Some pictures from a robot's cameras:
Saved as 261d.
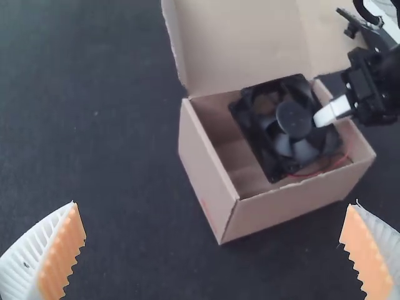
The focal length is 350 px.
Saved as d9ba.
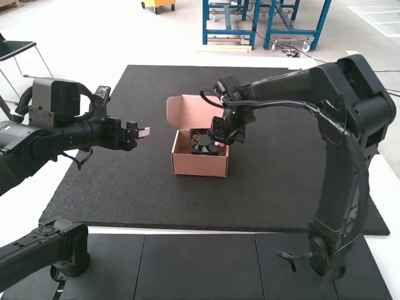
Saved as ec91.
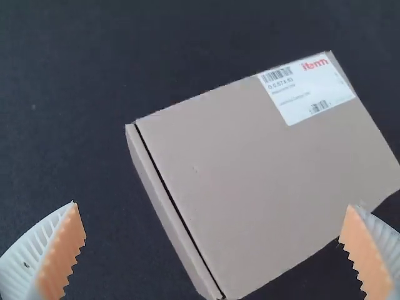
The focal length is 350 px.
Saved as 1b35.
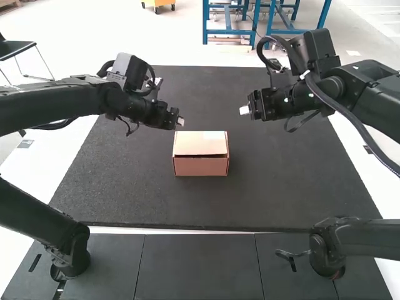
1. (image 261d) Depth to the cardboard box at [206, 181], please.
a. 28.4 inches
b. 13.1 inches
b. 13.1 inches
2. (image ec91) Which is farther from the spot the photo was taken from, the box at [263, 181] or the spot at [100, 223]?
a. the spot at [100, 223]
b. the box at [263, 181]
a. the spot at [100, 223]
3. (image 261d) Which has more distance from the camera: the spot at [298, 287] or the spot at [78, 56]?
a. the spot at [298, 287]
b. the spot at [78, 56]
b. the spot at [78, 56]
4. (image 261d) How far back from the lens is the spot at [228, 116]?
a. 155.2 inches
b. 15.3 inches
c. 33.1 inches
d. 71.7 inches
b. 15.3 inches
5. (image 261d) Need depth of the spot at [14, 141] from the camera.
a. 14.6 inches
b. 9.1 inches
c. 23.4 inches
a. 14.6 inches
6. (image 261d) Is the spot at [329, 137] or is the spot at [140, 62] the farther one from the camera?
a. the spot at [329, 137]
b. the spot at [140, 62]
b. the spot at [140, 62]
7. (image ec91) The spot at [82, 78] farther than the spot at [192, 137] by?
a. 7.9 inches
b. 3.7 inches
b. 3.7 inches
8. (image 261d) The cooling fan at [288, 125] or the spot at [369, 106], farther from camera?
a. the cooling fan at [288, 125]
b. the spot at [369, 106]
a. the cooling fan at [288, 125]
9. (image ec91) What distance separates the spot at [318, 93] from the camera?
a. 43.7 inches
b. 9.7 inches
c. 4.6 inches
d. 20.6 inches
b. 9.7 inches
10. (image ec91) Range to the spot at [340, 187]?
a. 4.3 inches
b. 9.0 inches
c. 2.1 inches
b. 9.0 inches
